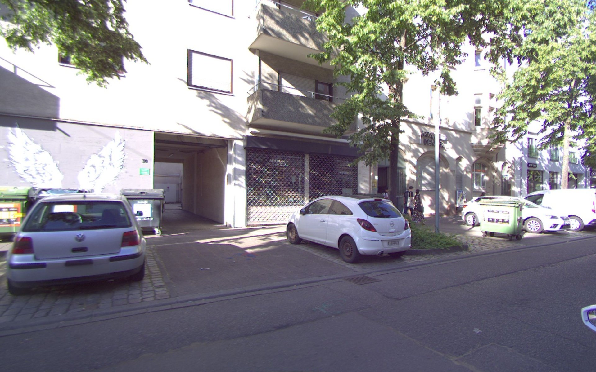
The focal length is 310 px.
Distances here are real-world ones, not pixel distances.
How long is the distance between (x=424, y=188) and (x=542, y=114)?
258 inches

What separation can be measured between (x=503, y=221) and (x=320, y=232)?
7.04 metres

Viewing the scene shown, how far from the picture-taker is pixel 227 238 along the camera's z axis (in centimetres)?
908

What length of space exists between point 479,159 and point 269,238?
61.3ft

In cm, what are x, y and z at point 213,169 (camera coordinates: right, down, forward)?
(-413, -88, 1454)

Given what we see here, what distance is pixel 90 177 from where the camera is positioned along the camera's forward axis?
9.74 metres

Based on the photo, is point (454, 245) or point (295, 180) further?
point (295, 180)

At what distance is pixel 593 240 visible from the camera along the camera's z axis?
10073 mm

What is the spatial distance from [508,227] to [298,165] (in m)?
8.18

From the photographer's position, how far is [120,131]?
10184mm

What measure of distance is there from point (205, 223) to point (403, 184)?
11.1m

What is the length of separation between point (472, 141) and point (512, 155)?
562 centimetres

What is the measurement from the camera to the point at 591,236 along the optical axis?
10977 millimetres

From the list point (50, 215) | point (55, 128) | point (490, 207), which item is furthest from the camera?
point (490, 207)

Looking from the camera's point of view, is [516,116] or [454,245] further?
[516,116]

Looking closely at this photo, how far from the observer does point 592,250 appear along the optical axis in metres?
8.33

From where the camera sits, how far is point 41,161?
912 cm

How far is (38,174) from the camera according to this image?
29.8 feet

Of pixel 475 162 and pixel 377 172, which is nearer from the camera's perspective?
pixel 377 172

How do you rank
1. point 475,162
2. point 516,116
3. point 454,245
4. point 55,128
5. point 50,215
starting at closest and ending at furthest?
point 50,215, point 454,245, point 55,128, point 516,116, point 475,162

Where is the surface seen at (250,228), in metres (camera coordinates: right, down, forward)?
(-1.86, 1.45, 11.53)

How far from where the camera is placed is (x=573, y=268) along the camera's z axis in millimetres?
6120

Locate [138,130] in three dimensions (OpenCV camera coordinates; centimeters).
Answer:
(-551, -190, 1043)
